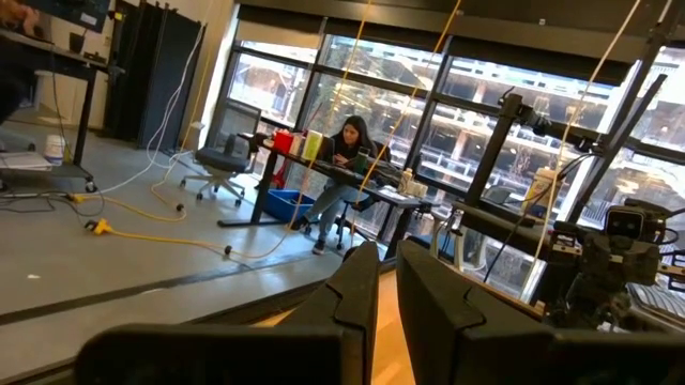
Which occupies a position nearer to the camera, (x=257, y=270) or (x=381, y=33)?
(x=257, y=270)

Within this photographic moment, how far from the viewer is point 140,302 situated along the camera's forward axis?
1.67 meters

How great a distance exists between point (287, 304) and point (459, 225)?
86.1 centimetres

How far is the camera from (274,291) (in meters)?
2.19

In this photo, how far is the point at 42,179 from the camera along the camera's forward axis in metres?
2.50

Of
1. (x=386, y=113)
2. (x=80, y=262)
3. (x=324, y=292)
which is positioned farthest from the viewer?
(x=386, y=113)

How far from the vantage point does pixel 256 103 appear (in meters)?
4.46

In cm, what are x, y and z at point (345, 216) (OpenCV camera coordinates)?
(-0.6, 20.4, 341.4)

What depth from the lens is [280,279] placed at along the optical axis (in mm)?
2367

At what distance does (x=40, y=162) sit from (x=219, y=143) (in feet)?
5.15

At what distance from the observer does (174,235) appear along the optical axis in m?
2.44

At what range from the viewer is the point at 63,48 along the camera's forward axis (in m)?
2.16

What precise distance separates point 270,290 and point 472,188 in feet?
4.89

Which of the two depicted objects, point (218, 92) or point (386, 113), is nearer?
point (386, 113)

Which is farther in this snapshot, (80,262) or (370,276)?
(80,262)

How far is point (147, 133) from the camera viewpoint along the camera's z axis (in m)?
4.15

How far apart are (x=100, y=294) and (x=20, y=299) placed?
27.3 centimetres

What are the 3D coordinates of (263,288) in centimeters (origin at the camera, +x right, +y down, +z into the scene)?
(-51.8, 58.5, 218.9)

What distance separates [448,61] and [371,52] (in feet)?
2.83

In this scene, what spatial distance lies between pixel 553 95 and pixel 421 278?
352.0 cm

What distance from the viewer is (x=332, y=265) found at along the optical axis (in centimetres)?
287.9

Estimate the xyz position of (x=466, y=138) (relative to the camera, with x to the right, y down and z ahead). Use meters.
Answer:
(1.165, -0.556, 3.349)

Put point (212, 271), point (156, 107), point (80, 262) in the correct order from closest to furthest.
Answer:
point (80, 262)
point (212, 271)
point (156, 107)
